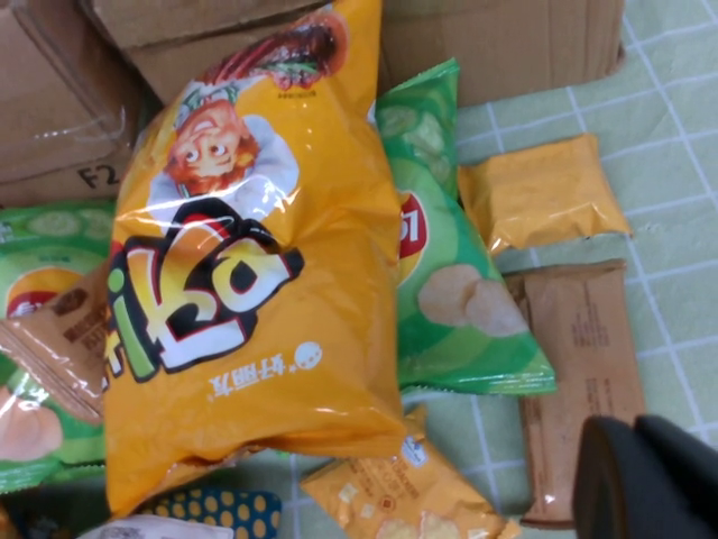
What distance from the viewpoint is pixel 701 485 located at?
93mm

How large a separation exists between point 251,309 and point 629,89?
0.933ft

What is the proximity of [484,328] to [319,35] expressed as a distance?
154 mm

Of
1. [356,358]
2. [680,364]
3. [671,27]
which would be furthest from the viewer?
[671,27]

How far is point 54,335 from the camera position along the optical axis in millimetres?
289

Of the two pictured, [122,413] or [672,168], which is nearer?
[122,413]

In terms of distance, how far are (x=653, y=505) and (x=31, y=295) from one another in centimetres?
32.5

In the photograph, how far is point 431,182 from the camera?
0.347 meters

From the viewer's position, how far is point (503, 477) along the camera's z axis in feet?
1.050

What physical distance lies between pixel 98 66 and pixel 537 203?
26.1cm

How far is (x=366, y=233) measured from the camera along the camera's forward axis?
0.291 metres

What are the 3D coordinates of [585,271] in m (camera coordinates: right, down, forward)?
(0.116, -0.007, 0.348)

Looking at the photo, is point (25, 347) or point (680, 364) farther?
point (680, 364)

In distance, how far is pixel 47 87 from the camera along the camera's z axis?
379 millimetres

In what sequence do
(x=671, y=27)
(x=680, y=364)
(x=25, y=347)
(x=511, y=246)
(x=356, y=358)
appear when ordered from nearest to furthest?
(x=356, y=358), (x=25, y=347), (x=680, y=364), (x=511, y=246), (x=671, y=27)

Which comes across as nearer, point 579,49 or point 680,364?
point 680,364

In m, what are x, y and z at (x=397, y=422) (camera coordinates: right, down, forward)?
(0.014, 0.049, 0.242)

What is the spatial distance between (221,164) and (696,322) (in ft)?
0.779

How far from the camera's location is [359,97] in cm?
32.6

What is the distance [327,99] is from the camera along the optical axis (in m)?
0.305

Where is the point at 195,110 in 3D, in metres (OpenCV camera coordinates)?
(-0.072, -0.077, 0.304)

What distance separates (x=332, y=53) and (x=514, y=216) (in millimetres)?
127

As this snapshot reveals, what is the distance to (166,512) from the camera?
321 millimetres
